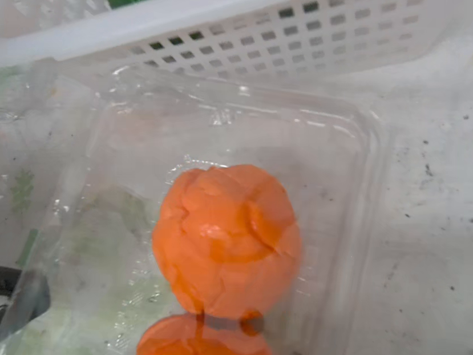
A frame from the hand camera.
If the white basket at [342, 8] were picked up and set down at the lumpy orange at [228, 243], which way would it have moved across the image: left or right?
left

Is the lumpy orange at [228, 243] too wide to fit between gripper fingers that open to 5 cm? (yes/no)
yes

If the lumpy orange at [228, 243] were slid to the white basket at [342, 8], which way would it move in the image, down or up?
up

